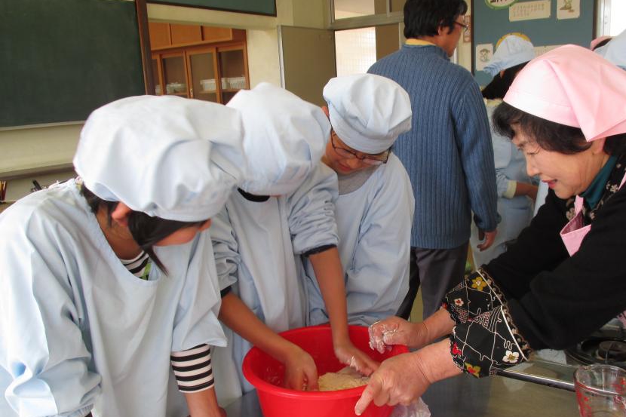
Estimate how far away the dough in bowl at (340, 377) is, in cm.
109.1
